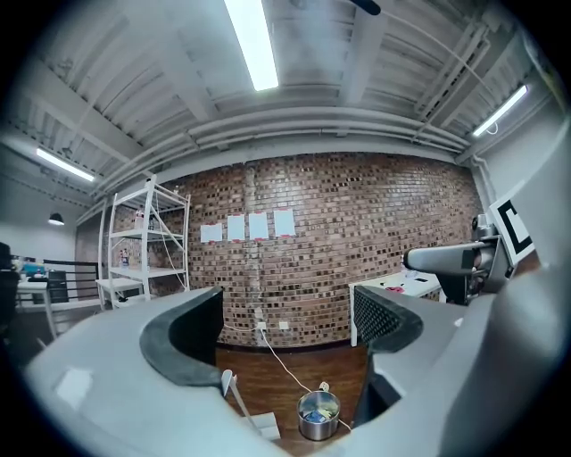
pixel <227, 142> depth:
145 centimeters
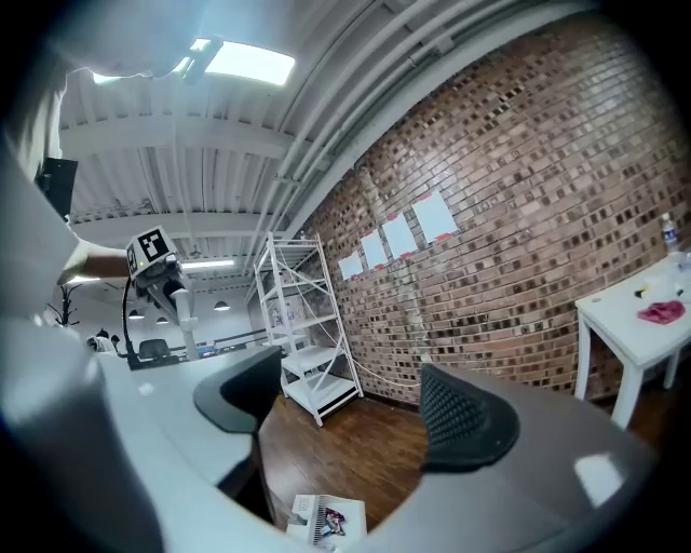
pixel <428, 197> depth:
97 centimeters
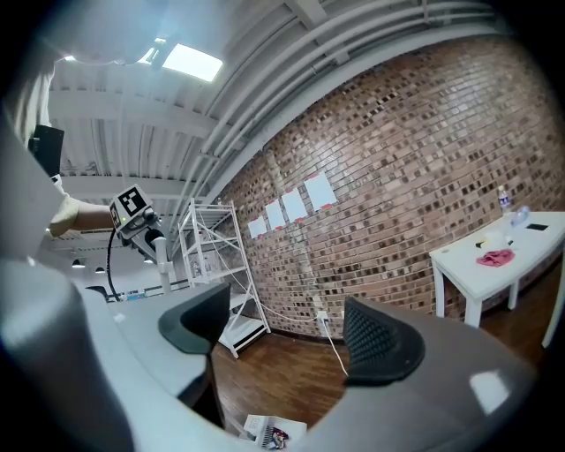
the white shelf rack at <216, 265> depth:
242 centimeters
